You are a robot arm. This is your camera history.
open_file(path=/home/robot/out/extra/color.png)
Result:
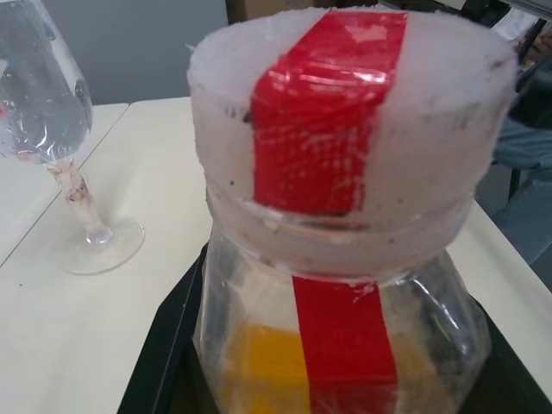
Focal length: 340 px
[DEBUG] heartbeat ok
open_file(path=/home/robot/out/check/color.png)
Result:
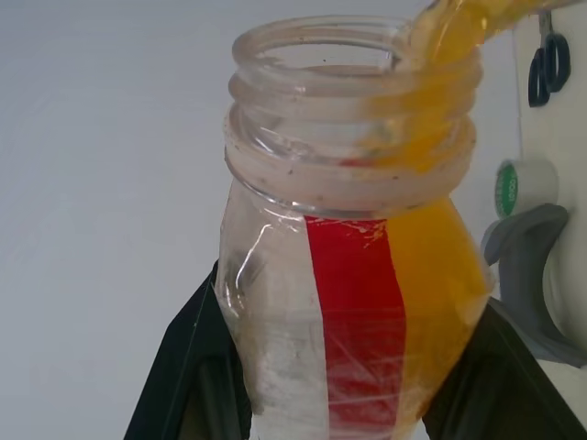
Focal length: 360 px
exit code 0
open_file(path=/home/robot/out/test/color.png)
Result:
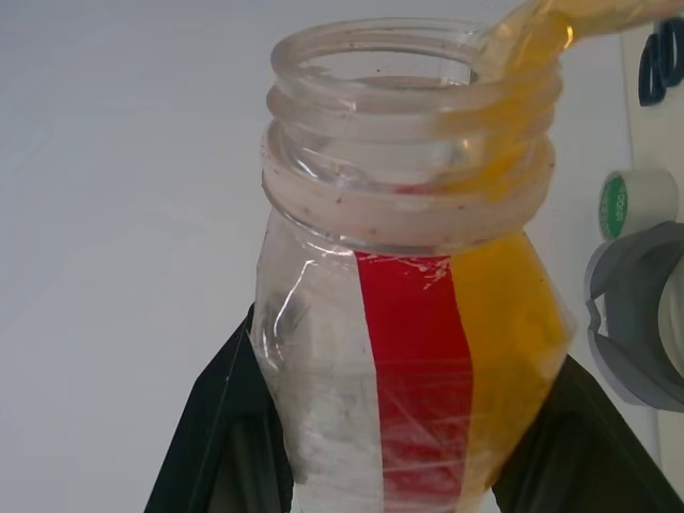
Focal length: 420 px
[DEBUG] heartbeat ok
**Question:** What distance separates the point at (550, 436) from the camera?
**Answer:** 6.6 centimetres.

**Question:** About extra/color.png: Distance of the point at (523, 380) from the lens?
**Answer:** 6.0 centimetres.

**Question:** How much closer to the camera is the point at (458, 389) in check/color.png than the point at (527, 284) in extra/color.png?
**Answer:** 17.3 centimetres.

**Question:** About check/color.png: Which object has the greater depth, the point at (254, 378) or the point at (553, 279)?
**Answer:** The point at (553, 279).

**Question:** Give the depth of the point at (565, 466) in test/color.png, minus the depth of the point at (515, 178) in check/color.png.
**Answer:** -35.4 centimetres.

